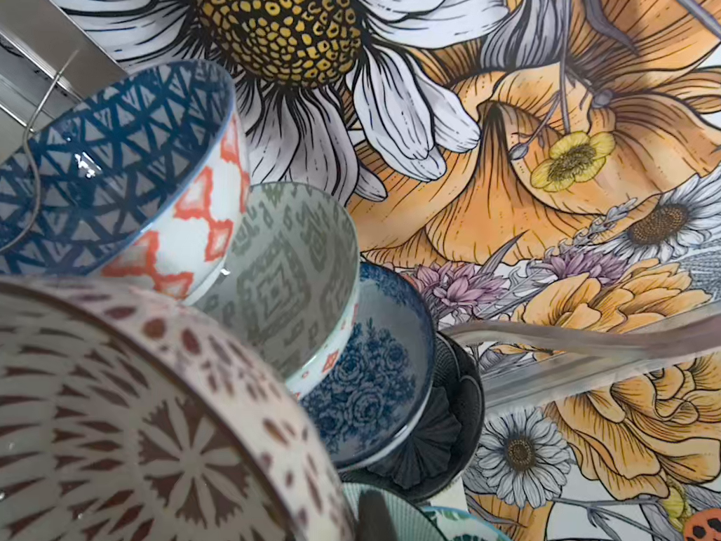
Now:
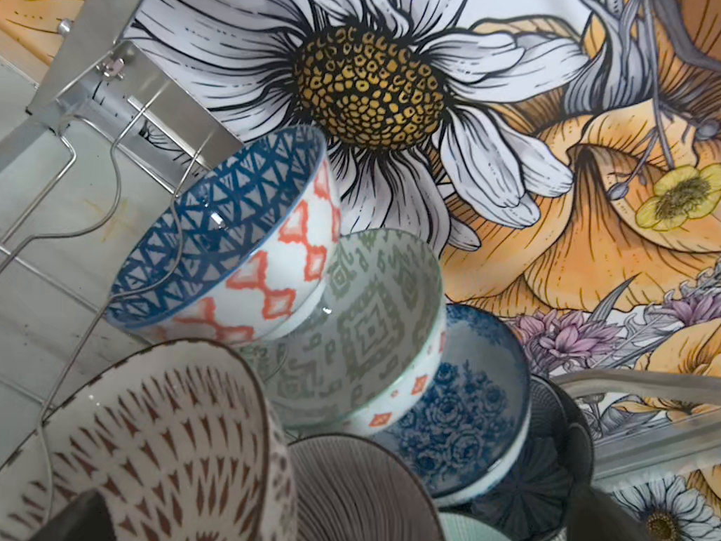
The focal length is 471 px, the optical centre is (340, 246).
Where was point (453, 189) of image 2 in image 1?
[364, 136]
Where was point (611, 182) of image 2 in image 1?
[513, 142]
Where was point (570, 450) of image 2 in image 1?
[461, 401]
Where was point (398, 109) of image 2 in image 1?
[312, 41]
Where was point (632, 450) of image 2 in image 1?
[502, 386]
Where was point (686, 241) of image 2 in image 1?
[569, 202]
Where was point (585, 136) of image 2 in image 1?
[496, 93]
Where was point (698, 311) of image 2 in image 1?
[570, 266]
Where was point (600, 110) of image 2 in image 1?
[512, 68]
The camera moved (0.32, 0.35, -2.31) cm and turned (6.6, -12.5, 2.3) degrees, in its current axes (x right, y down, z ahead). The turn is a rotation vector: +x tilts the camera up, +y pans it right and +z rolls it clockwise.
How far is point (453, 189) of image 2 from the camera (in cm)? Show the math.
In image 1: (364, 136)
Lens distortion: small, but non-square pixels can throw off triangulation
Depth by eye ≈ 36.6 cm
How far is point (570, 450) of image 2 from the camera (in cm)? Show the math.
In image 1: (461, 401)
Lens distortion: small, but non-square pixels can throw off triangulation
Depth by eye ≈ 29.9 cm
